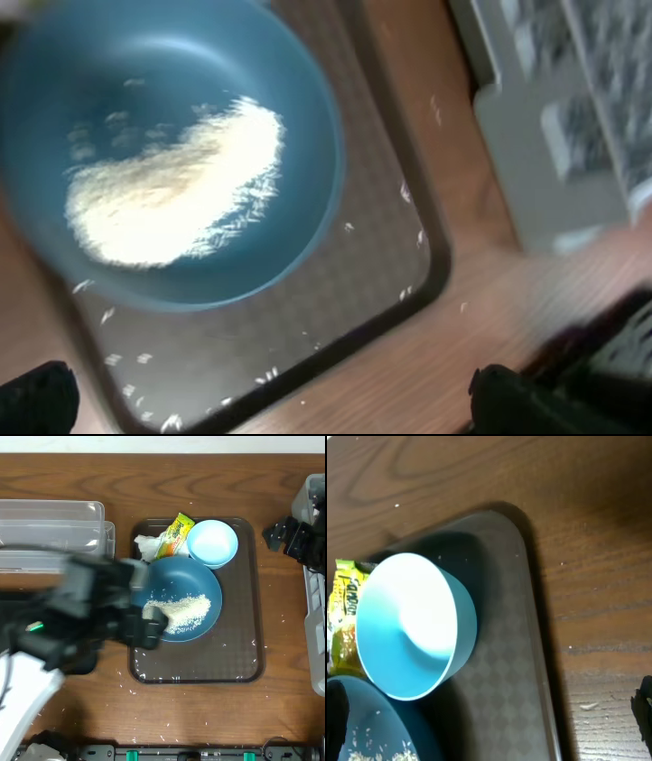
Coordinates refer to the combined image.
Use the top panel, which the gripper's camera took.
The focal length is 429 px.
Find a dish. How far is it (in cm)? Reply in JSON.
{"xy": [284, 118], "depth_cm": 30.8}
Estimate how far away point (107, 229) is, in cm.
26.8
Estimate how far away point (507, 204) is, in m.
0.409
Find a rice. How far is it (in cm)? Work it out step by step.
Pixel: (172, 184)
Opposite edges: (77, 240), (280, 152)
Size in pixels = √((280 - 77)² + (240 - 152)²) = 221 px
Real size ≈ 15.1 cm
Distance = focal length × real size / size in pixels = 429 × 15.1 / 221 = 29.3 cm
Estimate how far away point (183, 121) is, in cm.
29.7
